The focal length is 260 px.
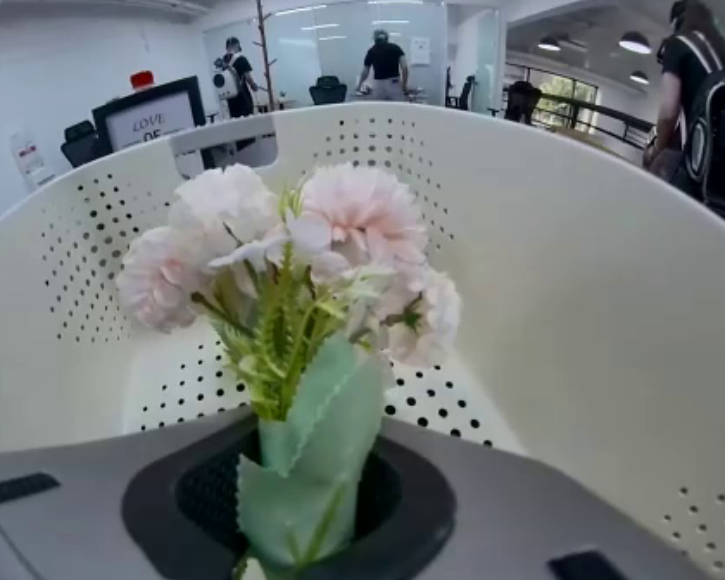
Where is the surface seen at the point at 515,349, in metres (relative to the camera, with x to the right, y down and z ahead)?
(0.080, 0.031, 0.132)

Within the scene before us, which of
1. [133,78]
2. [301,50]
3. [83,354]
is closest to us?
[83,354]

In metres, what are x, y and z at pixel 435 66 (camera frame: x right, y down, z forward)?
(1.358, -3.507, 3.459)

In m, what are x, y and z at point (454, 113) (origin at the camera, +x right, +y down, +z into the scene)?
(0.053, -0.092, 0.125)

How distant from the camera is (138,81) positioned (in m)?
0.202

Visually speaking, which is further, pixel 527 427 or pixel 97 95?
pixel 97 95

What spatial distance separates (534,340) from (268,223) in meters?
0.129

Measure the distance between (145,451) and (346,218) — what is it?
0.098 metres

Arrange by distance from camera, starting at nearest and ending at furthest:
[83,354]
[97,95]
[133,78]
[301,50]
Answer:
[83,354], [133,78], [97,95], [301,50]

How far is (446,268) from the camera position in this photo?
0.169m

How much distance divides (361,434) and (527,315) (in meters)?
0.098

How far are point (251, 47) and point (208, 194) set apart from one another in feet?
17.870

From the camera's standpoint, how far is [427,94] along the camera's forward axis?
3706 mm

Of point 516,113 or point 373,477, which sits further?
point 516,113

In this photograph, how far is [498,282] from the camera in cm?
13.4

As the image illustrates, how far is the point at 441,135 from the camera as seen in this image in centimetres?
13.8

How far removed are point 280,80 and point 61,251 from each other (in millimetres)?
5082

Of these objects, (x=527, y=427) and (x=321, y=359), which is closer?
(x=321, y=359)

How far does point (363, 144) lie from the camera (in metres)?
0.179

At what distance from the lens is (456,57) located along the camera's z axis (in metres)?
3.497

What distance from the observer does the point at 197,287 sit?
3.20 inches

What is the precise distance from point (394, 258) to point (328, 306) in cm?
3.3

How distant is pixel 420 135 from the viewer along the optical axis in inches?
6.02
